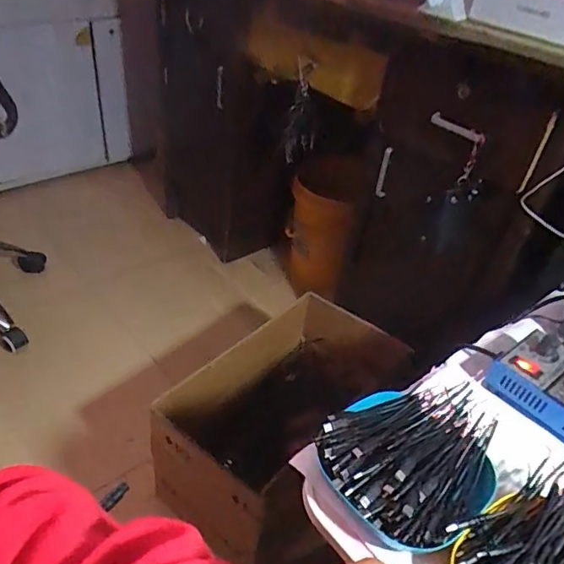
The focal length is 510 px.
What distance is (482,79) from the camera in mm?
823

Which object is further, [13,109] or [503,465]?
[13,109]

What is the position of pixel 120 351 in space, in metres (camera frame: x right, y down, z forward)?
(-0.424, 0.183, 1.312)

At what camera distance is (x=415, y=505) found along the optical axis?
40.7 centimetres

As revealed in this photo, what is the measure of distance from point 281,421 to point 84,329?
24.26 inches

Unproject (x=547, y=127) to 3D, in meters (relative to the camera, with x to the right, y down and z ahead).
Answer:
(0.370, -0.213, 0.765)

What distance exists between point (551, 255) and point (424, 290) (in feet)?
0.739

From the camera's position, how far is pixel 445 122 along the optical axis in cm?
88.3

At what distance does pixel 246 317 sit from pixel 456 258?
21.48 inches

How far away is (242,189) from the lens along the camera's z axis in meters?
1.550

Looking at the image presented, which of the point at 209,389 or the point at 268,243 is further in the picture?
the point at 268,243

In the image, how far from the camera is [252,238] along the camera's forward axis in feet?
5.254

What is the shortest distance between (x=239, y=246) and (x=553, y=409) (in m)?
1.195

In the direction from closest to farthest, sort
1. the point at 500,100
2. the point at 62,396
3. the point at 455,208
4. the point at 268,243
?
the point at 500,100, the point at 455,208, the point at 62,396, the point at 268,243

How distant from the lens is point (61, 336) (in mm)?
1292

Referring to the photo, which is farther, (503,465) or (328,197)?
(328,197)

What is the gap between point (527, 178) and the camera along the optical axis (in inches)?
32.00

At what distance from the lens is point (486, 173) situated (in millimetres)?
848

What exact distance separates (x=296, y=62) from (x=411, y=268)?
20.79 inches

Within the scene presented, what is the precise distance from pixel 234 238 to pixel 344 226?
392mm

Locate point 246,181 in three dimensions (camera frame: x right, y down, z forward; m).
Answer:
(-0.108, -0.291, 1.530)

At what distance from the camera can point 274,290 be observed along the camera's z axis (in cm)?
162.0

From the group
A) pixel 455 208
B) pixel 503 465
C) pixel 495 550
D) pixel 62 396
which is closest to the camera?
pixel 495 550
